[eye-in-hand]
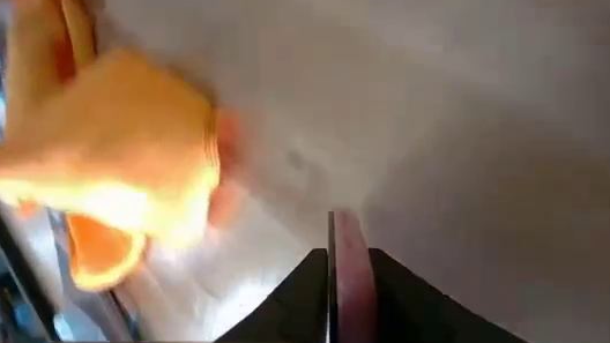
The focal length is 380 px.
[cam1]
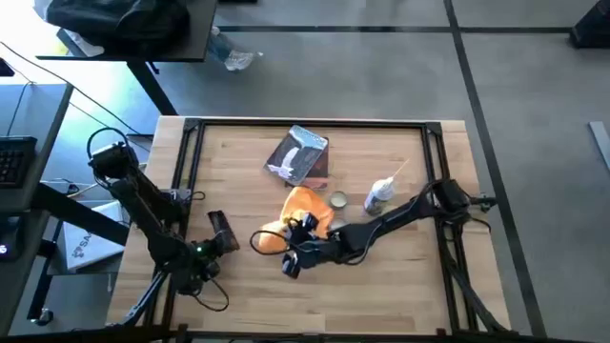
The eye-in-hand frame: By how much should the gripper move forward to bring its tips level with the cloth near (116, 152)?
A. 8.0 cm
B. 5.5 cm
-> A
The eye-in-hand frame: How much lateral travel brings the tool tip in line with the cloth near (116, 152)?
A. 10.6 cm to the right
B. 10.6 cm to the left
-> B
